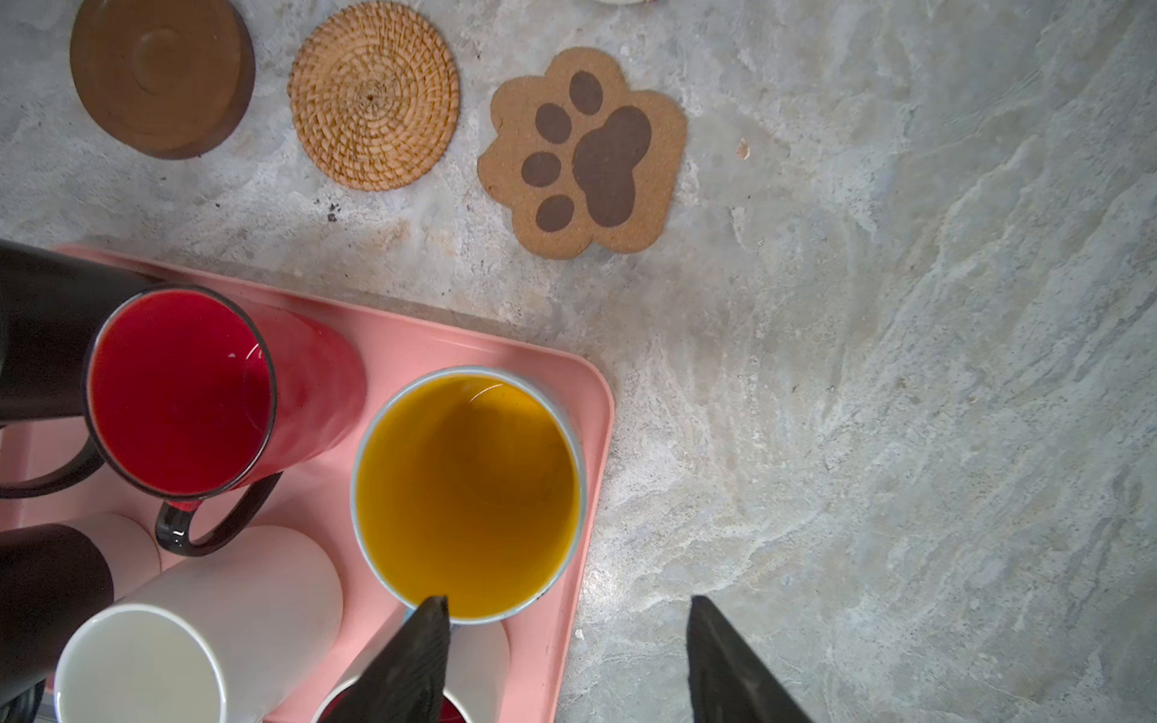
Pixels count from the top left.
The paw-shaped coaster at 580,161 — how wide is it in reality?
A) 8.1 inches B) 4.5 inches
B) 4.5 inches
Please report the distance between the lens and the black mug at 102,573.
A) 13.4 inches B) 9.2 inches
B) 9.2 inches
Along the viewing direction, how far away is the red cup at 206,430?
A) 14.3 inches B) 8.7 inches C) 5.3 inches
B) 8.7 inches
